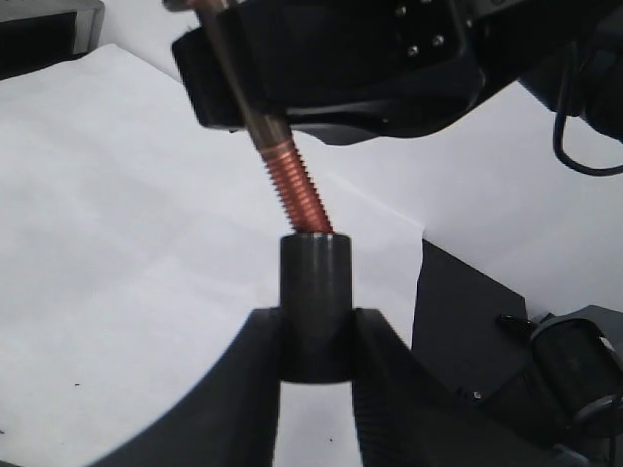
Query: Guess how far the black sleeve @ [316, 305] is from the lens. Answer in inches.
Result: Around 4.4 in
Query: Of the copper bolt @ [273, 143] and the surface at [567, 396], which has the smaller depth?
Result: The copper bolt @ [273, 143]
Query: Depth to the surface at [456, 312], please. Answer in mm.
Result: Around 678 mm
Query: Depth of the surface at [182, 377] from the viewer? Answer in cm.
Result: Around 42.3 cm
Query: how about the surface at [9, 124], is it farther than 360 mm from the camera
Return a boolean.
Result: True
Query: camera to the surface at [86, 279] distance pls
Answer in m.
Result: Around 0.451 m
